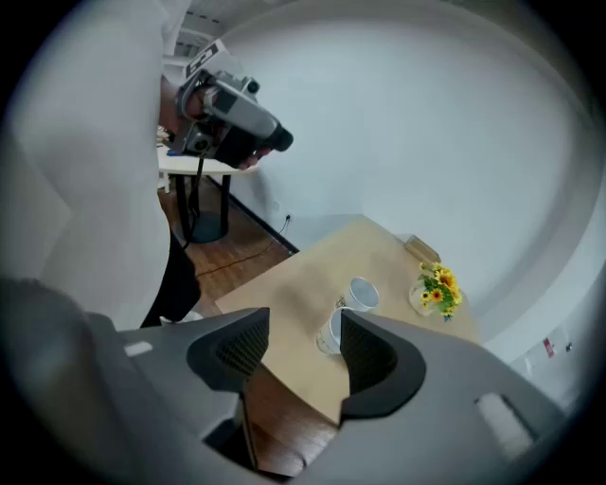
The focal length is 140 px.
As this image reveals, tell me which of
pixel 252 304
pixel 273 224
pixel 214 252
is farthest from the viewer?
pixel 273 224

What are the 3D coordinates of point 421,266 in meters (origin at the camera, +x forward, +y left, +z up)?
(0.411, -0.406, -0.089)

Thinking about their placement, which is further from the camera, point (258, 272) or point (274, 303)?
point (258, 272)

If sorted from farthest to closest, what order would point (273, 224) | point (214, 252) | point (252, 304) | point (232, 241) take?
point (273, 224)
point (232, 241)
point (214, 252)
point (252, 304)

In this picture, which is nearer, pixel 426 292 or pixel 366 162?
pixel 426 292

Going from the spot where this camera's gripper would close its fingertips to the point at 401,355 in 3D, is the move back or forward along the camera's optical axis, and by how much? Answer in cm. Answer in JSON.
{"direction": "back", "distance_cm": 6.1}

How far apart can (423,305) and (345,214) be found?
0.814 m

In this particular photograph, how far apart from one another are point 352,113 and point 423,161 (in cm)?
55.6

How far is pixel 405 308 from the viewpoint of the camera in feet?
1.247

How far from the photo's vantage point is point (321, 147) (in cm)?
96.8

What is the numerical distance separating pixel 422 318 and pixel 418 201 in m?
0.680

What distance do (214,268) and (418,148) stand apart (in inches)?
66.39

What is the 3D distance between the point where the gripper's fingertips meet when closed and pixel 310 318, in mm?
203

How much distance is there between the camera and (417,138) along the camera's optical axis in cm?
59.4

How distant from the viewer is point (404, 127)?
0.607 m

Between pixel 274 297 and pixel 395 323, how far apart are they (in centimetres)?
25.4

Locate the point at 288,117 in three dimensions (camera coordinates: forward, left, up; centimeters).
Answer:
(102.3, 14.3, 108.2)

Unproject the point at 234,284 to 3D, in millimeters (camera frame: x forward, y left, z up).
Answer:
(1043, 558, -347)

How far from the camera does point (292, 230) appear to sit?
1425 millimetres

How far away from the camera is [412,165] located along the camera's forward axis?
0.669m

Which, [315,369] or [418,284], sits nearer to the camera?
[315,369]

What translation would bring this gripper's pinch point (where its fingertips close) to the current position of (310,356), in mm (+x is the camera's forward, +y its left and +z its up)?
(109, -17, -155)

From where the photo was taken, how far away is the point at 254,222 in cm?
173.5

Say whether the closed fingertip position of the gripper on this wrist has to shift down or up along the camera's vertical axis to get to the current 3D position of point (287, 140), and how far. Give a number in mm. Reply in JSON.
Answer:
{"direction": "up", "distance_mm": 166}

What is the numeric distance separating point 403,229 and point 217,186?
2.753 meters

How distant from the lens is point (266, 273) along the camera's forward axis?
0.330 meters

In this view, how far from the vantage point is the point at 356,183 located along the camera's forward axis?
91.5cm
